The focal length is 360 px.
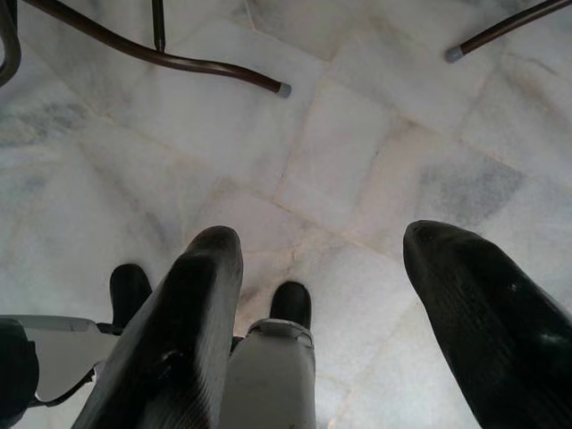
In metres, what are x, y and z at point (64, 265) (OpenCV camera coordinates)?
(-0.420, 0.105, 0.676)

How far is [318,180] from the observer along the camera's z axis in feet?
2.199

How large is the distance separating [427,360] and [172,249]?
0.501 meters

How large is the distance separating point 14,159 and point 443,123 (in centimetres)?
85.0

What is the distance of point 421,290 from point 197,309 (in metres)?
0.059

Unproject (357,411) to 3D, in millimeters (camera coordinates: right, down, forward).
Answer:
(126, 349, 617)

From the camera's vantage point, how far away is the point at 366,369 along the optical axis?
624mm

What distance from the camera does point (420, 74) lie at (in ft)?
2.249

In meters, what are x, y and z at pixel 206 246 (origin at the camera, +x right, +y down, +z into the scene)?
(-0.018, 0.008, 0.083)

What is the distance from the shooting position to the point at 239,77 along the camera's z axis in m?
0.622

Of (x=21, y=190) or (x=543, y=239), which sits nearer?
(x=543, y=239)

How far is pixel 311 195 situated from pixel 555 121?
476mm

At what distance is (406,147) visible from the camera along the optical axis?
0.669 m

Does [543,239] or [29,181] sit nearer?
[543,239]

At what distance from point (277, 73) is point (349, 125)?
0.176 metres

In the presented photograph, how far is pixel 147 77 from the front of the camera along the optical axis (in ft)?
2.354

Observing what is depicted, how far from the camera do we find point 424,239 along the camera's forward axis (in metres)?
0.090

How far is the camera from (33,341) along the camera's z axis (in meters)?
0.344

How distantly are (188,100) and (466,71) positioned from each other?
0.544m

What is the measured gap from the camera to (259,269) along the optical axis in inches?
25.79
